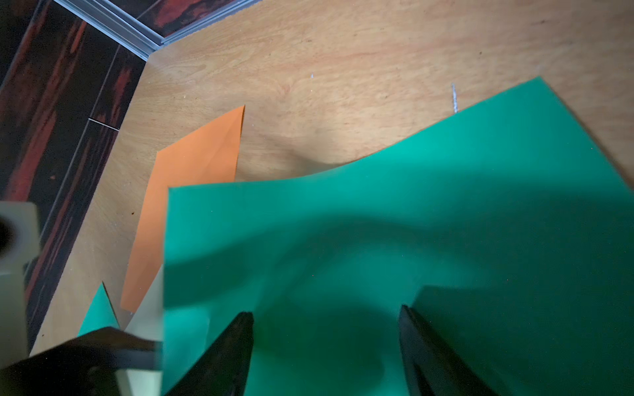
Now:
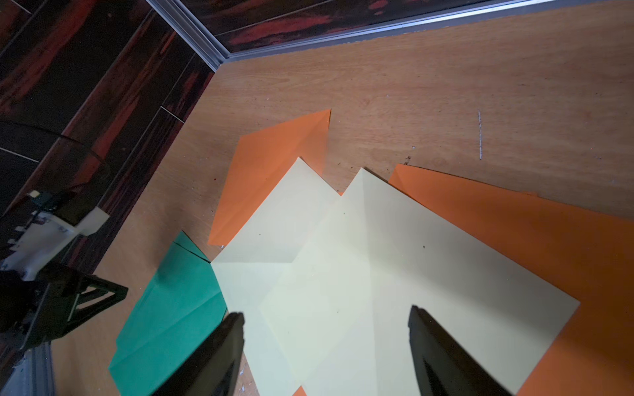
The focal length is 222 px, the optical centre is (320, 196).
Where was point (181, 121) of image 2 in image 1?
[117, 133]
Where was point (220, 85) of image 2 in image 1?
[147, 83]
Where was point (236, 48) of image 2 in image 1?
[167, 30]
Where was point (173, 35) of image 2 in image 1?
[83, 26]
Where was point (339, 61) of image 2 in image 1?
[257, 29]
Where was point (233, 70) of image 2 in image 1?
[159, 61]
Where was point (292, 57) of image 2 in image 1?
[211, 33]
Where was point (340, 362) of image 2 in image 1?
out of view
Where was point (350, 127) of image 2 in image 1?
[265, 134]
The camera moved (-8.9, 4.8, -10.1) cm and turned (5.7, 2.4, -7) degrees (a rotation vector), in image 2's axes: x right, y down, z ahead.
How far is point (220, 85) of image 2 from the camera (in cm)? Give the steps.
Match in image 1: (147, 83)
Lens distortion: small, but non-square pixels can throw off triangulation
Depth ≈ 54.8 cm
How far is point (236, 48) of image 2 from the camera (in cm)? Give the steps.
Match in image 1: (167, 30)
Lens distortion: small, but non-square pixels can throw off triangulation
Depth ≈ 60.2 cm
